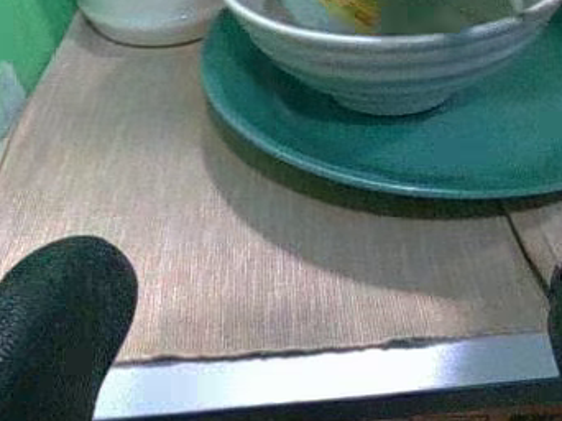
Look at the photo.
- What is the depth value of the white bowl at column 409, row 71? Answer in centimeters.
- ~25.2 cm
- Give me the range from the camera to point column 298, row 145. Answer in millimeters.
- ~291 mm
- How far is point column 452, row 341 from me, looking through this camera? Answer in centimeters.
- ~23.0 cm
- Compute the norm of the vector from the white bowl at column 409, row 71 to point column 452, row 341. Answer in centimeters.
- ~10.0 cm
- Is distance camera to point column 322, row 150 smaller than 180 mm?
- No
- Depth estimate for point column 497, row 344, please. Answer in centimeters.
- ~22.8 cm
